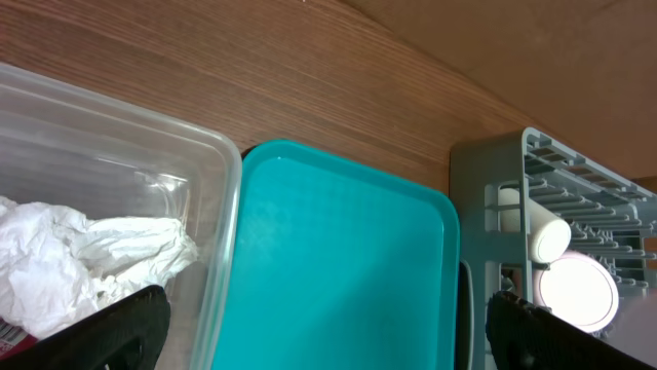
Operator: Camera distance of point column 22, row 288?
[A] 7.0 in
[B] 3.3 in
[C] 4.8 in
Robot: [A]
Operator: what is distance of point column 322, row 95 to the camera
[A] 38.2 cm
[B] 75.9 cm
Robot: [A]
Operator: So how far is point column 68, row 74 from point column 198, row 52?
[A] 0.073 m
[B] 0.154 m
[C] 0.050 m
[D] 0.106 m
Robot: [D]
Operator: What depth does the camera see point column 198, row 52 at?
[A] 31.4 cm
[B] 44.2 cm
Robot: [A]
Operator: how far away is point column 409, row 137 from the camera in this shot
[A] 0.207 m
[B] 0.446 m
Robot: [B]
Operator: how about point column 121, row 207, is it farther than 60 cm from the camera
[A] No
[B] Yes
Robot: [A]
